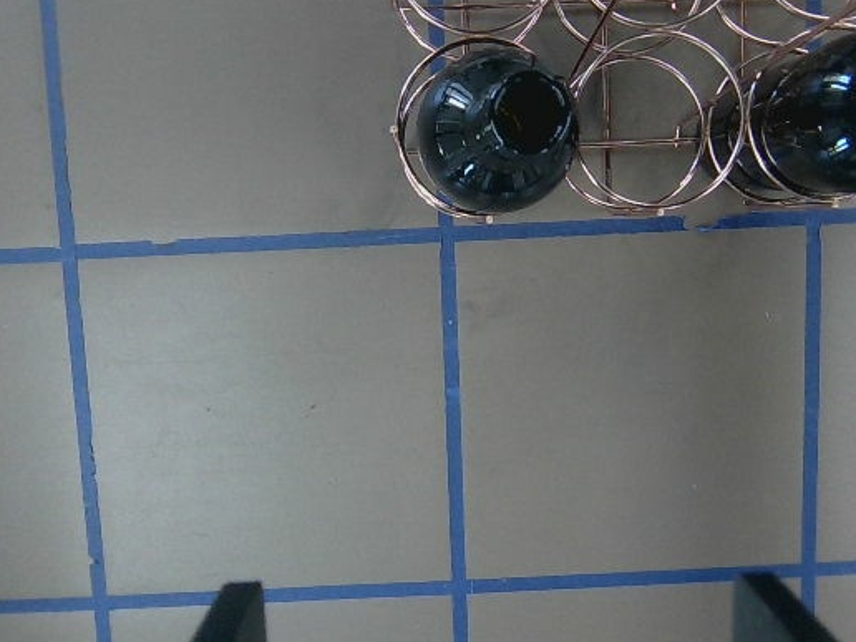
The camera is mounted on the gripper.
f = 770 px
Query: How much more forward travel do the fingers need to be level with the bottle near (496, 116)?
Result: 8.7cm.
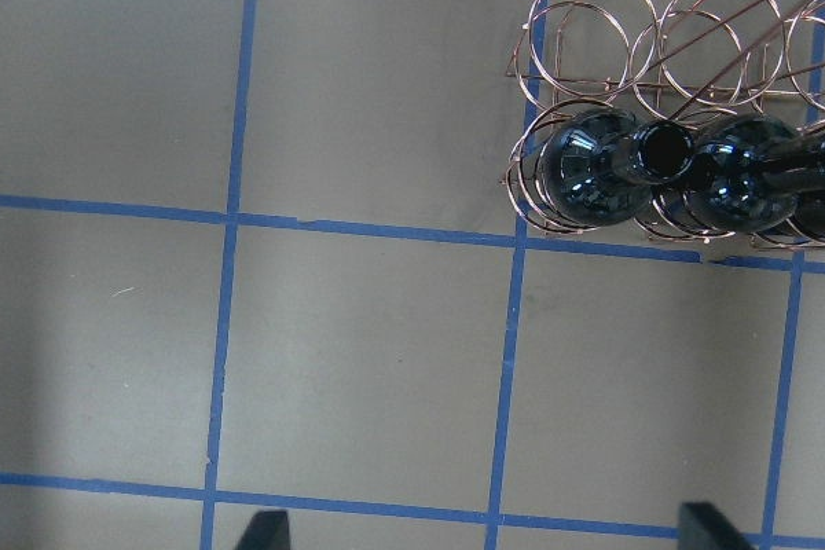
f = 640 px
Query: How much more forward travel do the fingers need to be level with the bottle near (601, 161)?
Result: 19.1cm.
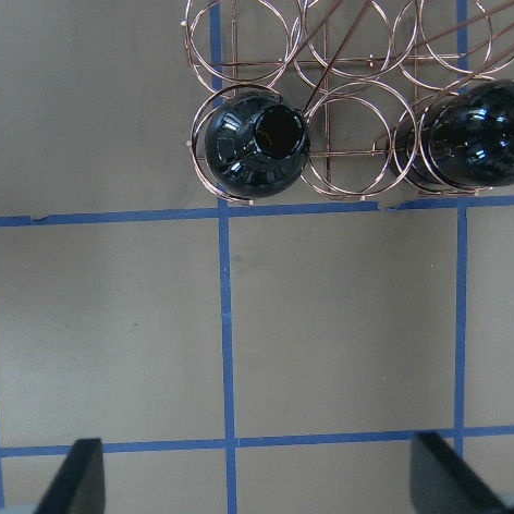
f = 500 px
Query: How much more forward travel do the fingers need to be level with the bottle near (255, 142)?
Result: 9.2cm.
